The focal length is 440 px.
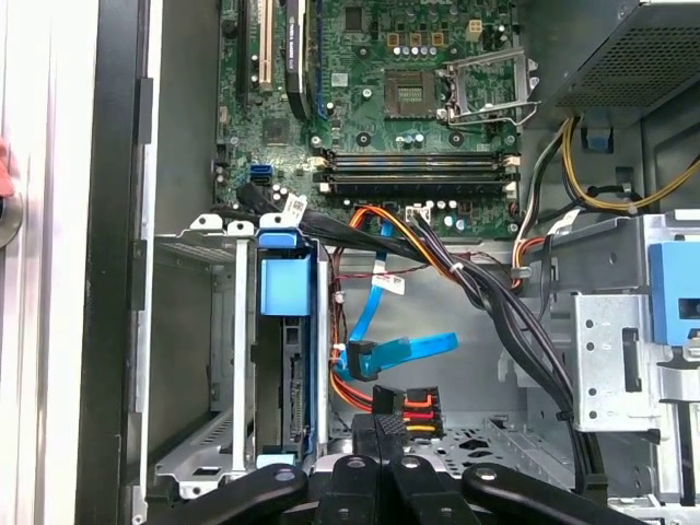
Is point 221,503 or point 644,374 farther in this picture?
point 644,374

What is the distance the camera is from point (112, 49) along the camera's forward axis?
0.195 m

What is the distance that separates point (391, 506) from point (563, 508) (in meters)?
0.042

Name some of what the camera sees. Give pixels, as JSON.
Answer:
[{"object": "blue cable", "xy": [405, 348]}, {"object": "black plug", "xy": [407, 404]}]

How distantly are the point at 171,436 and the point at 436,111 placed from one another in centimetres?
30.3

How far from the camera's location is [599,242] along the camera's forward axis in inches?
9.14

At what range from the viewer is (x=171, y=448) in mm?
248

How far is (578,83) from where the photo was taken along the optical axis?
0.287m

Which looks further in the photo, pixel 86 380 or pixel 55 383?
pixel 55 383

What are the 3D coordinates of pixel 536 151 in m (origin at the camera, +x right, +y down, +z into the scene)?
(0.156, -0.096, 0.357)

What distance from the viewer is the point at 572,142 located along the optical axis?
35.8 centimetres

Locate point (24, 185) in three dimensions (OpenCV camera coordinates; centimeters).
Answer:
(-28.0, -7.1, 37.3)

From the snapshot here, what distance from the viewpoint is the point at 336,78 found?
1.170 ft

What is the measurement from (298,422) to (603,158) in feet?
1.071

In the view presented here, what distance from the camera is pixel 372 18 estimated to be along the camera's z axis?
0.361 metres

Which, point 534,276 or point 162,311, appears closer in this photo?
point 162,311

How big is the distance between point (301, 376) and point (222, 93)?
0.259m

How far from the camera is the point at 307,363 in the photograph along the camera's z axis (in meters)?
0.210
